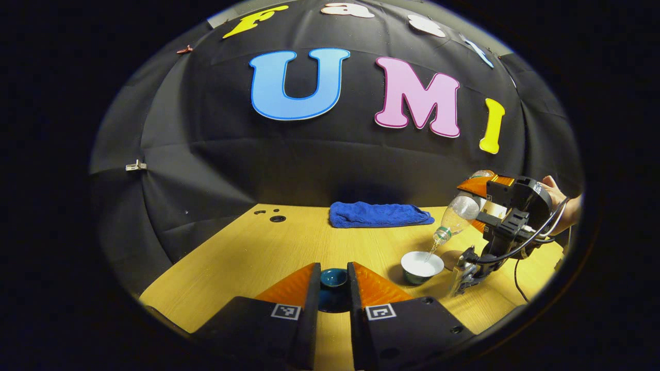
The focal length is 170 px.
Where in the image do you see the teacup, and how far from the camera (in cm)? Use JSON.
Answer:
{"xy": [422, 265], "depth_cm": 22.8}

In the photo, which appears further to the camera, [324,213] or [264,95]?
[324,213]

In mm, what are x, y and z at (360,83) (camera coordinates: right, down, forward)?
(96, -370, 411)

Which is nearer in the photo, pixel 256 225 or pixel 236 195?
pixel 256 225

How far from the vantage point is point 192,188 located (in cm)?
46.5

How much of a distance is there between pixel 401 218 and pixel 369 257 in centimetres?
22.9

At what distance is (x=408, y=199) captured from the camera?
58.5 centimetres

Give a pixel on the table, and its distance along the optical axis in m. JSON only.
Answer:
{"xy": [247, 252], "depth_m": 0.309}

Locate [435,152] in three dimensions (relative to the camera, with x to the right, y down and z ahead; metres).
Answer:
(0.392, -0.148, 0.502)

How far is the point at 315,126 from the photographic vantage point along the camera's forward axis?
0.468 m

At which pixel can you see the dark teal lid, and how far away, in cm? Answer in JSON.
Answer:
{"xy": [333, 278], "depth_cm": 11.6}

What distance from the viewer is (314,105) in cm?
42.8

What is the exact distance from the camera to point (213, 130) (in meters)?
0.424

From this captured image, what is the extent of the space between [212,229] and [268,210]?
26.0 cm

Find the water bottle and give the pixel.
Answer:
(456, 213)

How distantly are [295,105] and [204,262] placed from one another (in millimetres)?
519

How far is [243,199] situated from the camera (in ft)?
1.927

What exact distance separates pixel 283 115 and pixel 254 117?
10.1cm

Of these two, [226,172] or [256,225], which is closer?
[256,225]

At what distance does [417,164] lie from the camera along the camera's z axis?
0.525m

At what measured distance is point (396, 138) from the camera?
0.488 m
